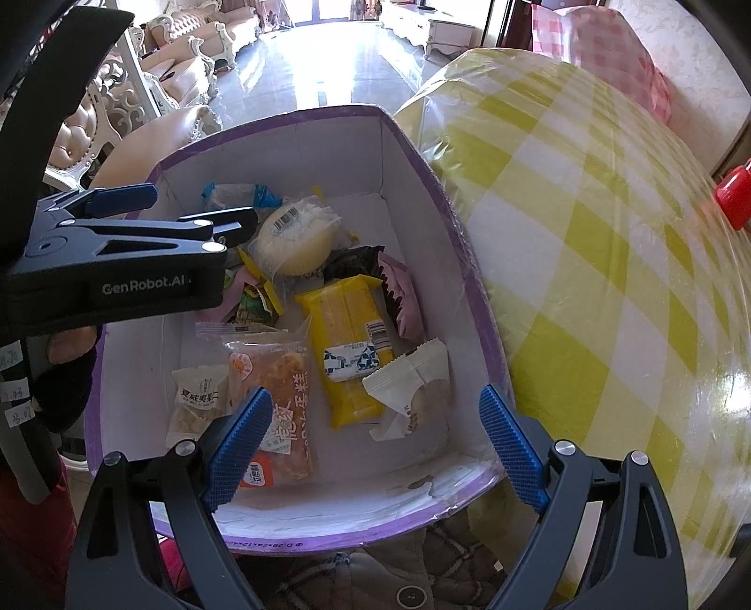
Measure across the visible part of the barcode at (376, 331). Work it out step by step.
Actual span ≈ 2.2 cm
Opposite edges: (373, 321), (382, 349)
Apparent span = √((382 - 373)² + (349 - 321)²) = 29 px
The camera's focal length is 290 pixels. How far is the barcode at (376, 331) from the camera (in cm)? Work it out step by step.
Depth = focal length × actual span / apparent span = 290 × 2.2 / 29 = 22.0 cm
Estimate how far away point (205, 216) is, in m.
0.107
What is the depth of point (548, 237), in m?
0.153
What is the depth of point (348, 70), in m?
1.805
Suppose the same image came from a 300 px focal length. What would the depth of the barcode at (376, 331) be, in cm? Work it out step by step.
Depth = focal length × actual span / apparent span = 300 × 2.2 / 29 = 22.8 cm
